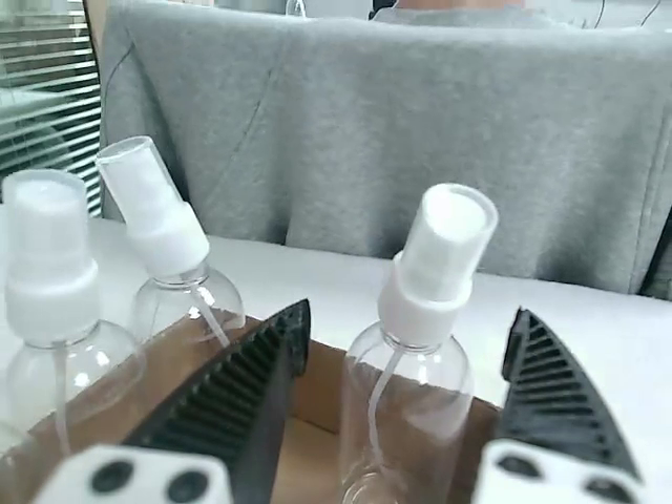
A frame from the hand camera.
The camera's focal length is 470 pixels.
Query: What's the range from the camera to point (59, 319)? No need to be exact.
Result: roughly 12cm
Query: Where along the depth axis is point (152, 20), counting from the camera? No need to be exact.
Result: roughly 34cm
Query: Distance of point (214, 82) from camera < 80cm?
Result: yes
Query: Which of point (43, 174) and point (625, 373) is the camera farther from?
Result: point (625, 373)
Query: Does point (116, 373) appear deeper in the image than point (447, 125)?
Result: no
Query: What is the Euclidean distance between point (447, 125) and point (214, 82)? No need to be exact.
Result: roughly 17cm
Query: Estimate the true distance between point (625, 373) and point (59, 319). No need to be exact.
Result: roughly 31cm
